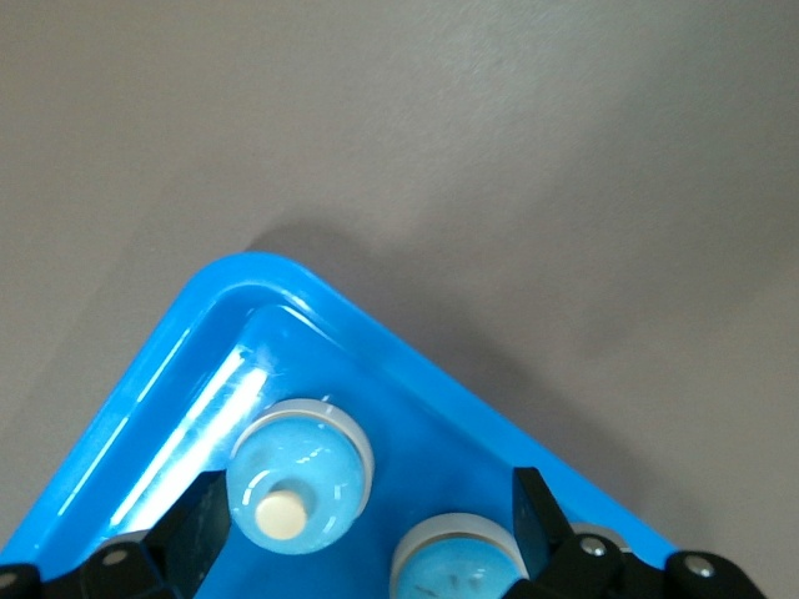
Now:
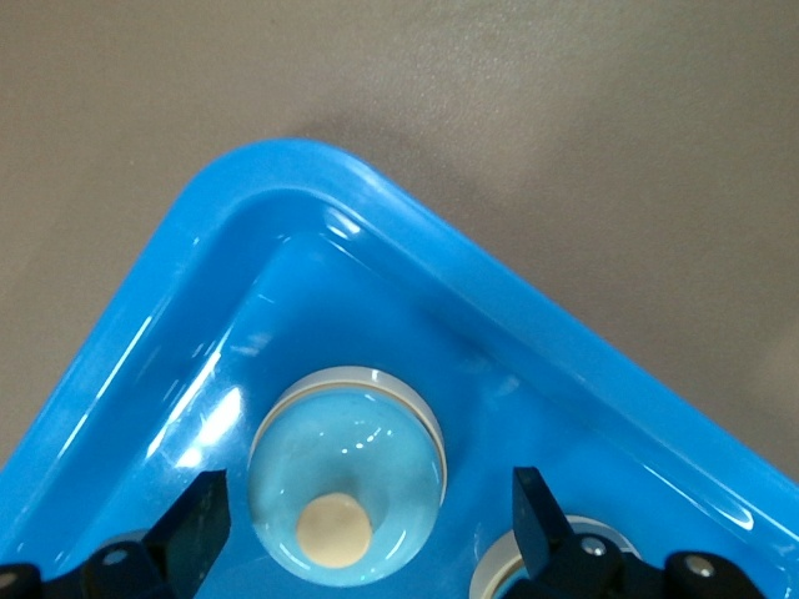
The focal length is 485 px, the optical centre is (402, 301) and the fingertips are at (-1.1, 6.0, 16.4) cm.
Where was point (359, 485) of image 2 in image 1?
[302, 485]
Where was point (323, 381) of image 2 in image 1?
[286, 409]
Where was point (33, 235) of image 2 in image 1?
[83, 296]
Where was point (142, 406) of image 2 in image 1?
[163, 416]
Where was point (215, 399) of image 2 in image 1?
[208, 420]
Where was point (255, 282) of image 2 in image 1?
[240, 337]
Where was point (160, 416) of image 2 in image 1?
[171, 428]
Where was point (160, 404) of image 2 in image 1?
[174, 417]
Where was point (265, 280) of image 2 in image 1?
[247, 336]
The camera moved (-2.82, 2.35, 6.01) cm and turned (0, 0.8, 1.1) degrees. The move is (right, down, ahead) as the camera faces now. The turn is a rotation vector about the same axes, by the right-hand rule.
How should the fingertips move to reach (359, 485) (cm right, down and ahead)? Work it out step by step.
Same point in image 1: (302, 485)
Lens distortion: small
Without the rotation = (302, 485) rotated by (0, -0.8, -1.1) degrees = (298, 487)
Shift in x = 298 - 359 = -61 px
Pixels from centre = 298 - 402 = -104 px
Depth = (focal length * move right - pixels from centre * move ahead) / shift = (485 * (-2.82) - (-104) * 6.01) / (-61) = (-1367.7 - (-625.04)) / (-61) = -742.66 / (-61) = 12.2 cm
Right of the camera = (x - centre x) * depth / focal length = (359 - 402) * 12.2 / 485 = -1.1 cm
Down from the camera = (y - centre y) * depth / focal length = (485 - 301) * 12.2 / 485 = 4.6 cm
Offset = (right, down, depth) - fingertips = (-1.1, 4.6, 12.2) - (-1.1, 6.0, 16.4) = (0.0, -1.4, -4.2) cm
Would closing now pinch that exact spot? maybe
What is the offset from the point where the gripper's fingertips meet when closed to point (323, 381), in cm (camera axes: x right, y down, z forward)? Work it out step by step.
Same point in image 1: (286, 409)
Lens distortion: small
Without the rotation = (286, 409) rotated by (0, -0.8, -1.1) degrees = (281, 412)
Shift in x = 281 - 323 = -42 px
Pixels from centre = 281 - 402 = -121 px
Depth = (focal length * move right - pixels from centre * move ahead) / shift = (485 * (-2.82) - (-121) * 6.01) / (-42) = (-1367.7 - (-727.21)) / (-42) = -640.49 / (-42) = 15.2 cm
Right of the camera = (x - centre x) * depth / focal length = (323 - 402) * 15.2 / 485 = -2.5 cm
Down from the camera = (y - centre y) * depth / focal length = (381 - 301) * 15.2 / 485 = 2.5 cm
Offset = (right, down, depth) - fingertips = (-2.5, 2.5, 15.2) - (-1.1, 6.0, 16.4) = (-1.4, -3.5, -1.2) cm
Would closing now pinch that exact spot? no
